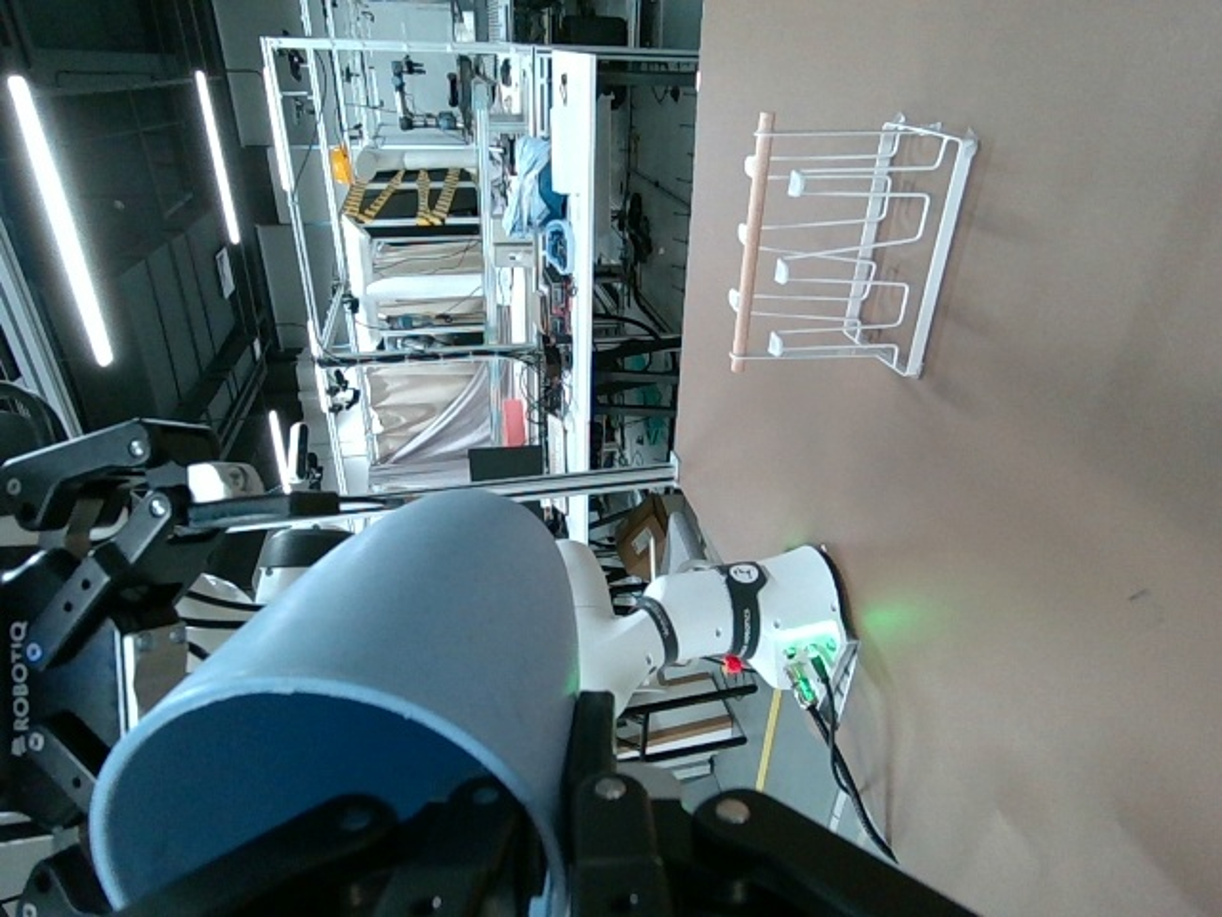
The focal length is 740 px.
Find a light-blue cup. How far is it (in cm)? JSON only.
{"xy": [409, 669], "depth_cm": 11.4}
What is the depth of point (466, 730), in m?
0.110
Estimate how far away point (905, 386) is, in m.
0.772
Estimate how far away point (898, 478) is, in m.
0.800
